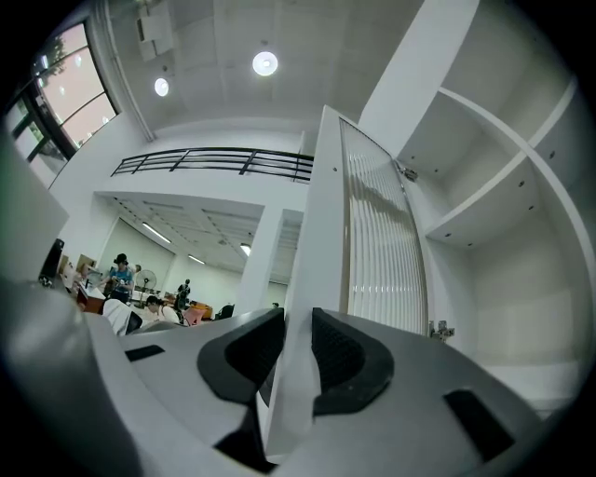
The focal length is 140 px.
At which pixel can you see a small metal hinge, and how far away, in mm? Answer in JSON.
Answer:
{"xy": [408, 171], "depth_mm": 349}

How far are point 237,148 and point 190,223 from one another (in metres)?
1.936

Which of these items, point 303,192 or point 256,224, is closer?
point 303,192

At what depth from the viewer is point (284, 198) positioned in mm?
1554

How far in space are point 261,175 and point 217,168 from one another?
790 millimetres

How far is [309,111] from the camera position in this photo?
2464 mm

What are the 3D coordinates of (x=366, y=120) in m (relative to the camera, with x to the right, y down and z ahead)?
(0.795, -1.418, 1.265)

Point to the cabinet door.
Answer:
(380, 245)

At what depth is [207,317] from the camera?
4.661 meters

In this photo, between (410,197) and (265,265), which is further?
(265,265)

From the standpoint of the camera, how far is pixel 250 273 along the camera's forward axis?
1.204 meters

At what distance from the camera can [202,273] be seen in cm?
533.4

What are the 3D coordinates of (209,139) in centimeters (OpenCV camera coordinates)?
(-223.6, -252.7, 269.6)

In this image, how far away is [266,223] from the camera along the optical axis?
1425 mm

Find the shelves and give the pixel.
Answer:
(483, 191)

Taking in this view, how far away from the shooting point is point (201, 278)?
207.32 inches

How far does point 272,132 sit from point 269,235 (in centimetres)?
299.1

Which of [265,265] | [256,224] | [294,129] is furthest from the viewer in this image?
[294,129]

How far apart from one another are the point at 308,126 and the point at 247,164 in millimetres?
1909

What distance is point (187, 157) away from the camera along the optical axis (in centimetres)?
207.4
